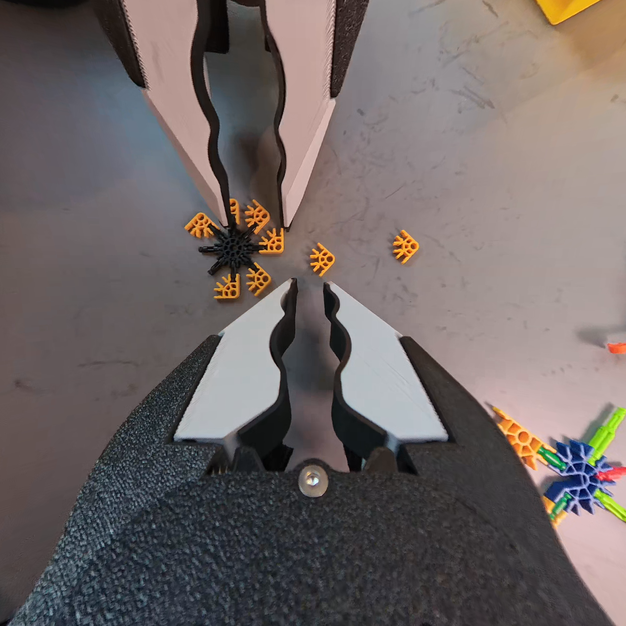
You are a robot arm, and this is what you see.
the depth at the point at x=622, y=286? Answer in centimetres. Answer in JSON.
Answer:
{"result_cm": 15.5}
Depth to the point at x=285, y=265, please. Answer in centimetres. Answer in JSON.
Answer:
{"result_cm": 15.8}
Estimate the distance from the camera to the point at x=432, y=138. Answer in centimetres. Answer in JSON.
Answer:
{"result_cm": 16.1}
